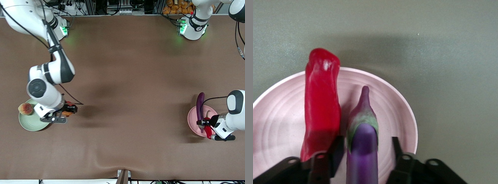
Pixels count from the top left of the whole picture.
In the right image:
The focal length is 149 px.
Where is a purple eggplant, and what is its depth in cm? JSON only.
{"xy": [363, 150], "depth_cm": 12.0}
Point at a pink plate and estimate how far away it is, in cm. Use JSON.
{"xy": [276, 119], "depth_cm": 16.3}
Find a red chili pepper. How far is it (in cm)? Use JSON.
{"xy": [322, 111], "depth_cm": 13.5}
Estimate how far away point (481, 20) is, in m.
0.198
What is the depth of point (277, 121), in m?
0.165
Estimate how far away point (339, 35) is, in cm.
16.5
